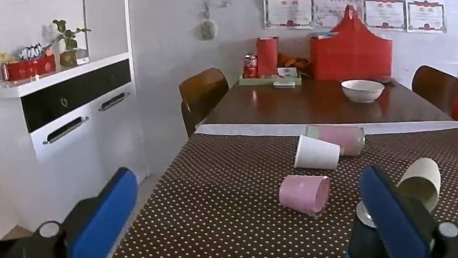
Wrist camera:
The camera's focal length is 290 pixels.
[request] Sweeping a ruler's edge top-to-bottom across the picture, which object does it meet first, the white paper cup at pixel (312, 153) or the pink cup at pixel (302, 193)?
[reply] The white paper cup.
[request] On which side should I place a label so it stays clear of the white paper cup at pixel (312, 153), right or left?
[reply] Left.
